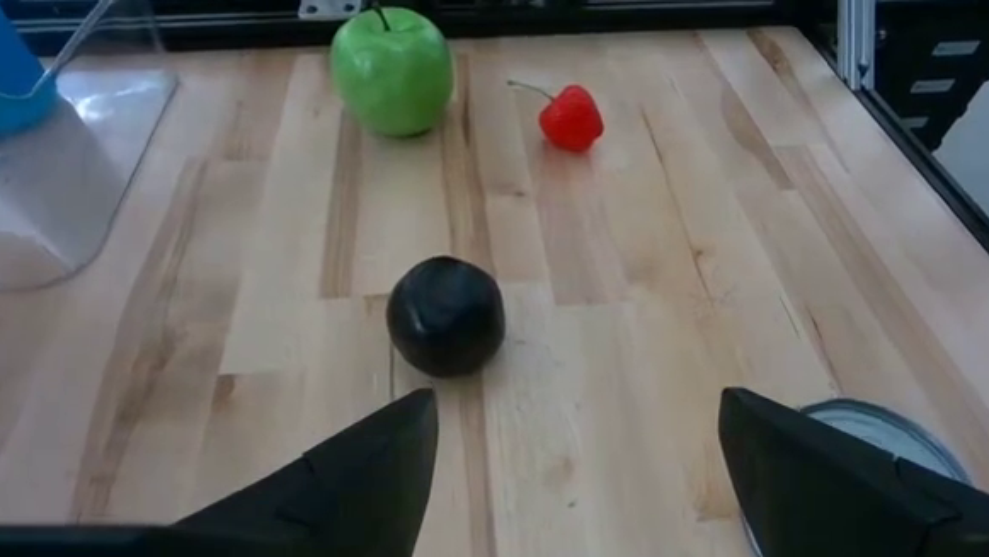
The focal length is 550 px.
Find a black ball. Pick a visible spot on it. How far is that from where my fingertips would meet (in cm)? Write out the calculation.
Where the fingertips would meet: pixel (583, 408), depth ≈ 11.0 cm
Black ball: pixel (446, 307), depth ≈ 24.7 cm
Ahead = object depth - fingertip depth = 24.7 - 11.0 = 13.7 cm
Right of the fingertips ≈ -4.8 cm
Down from the fingertips ≈ -2.1 cm
Total distance = √(ahead² + right² + down²) = √(13.7² + (-4.8)² + (-2.1)²) = 14.7 cm
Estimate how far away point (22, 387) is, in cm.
26.7
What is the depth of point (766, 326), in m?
0.30
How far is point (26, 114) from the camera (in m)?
0.38
